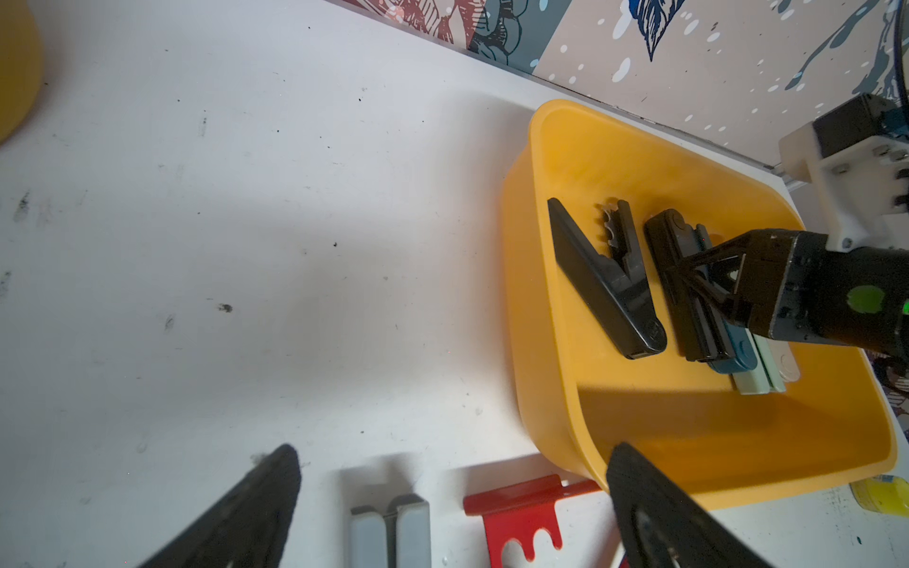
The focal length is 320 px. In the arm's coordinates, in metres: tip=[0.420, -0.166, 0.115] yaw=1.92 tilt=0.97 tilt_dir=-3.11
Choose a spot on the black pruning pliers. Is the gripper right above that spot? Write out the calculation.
Black pruning pliers: pixel (610, 285)
Spot straight below the gripper: (380, 446)
Gap right in the picture ≈ 0.161 m
Gap up in the picture ≈ 0.104 m
Picture right, in the arm's axes = (cos(yaw), sin(yaw)) = (cos(1.92), sin(1.92)) = (-0.342, 0.940)
Picture up, in the arm's axes = (-sin(yaw), cos(yaw)) = (-0.940, -0.342)
Move = gap right × picture right + gap up × picture up = 0.161 × (-0.342, 0.940) + 0.104 × (-0.940, -0.342) = (-0.153, 0.116) m
New position = tip + move = (0.420, -0.166) + (-0.153, 0.116) = (0.267, -0.050) m
Length of the move = √((-0.153)² + 0.116²) = 0.192 m
Lined up (within 0.02 m)? 0.192 ≥ 0.02, so no
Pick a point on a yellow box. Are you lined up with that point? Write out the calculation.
Yellow box: pixel (592, 399)
Spot straight below the gripper: (380, 446)
Gap right in the picture ≈ 0.157 m
Gap up in the picture ≈ 0.028 m
Picture right, in the arm's axes = (cos(yaw), sin(yaw)) = (cos(1.92), sin(1.92)) = (-0.342, 0.940)
Picture up, in the arm's axes = (-sin(yaw), cos(yaw)) = (-0.940, -0.342)
Move = gap right × picture right + gap up × picture up = 0.157 × (-0.342, 0.940) + 0.028 × (-0.940, -0.342) = (-0.080, 0.138) m
New position = tip + move = (0.420, -0.166) + (-0.080, 0.138) = (0.340, -0.028) m
Length of the move = √((-0.080)² + 0.138²) = 0.160 m
Lined up (within 0.02 m)? 0.160 ≥ 0.02, so no
